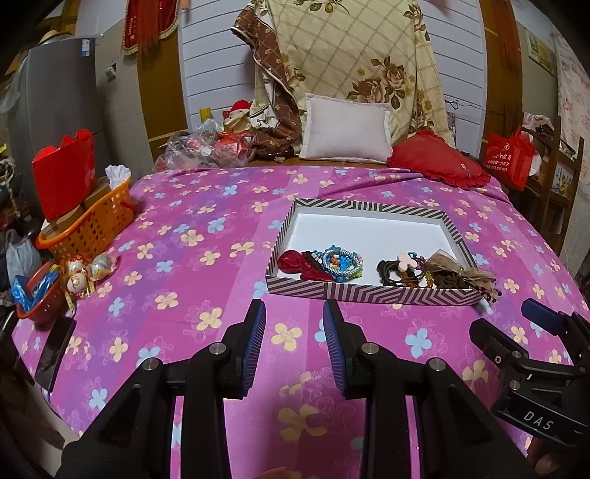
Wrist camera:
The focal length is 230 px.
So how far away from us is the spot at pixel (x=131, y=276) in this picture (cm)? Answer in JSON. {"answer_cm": 34.6}
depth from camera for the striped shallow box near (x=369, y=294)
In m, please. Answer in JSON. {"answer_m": 0.276}
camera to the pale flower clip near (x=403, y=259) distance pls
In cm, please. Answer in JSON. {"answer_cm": 31.8}
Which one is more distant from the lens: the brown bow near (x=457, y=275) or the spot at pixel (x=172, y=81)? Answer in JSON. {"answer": "spot at pixel (x=172, y=81)"}
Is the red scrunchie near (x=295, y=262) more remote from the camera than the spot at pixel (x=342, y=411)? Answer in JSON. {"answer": true}
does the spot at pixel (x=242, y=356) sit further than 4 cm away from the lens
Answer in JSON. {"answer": true}
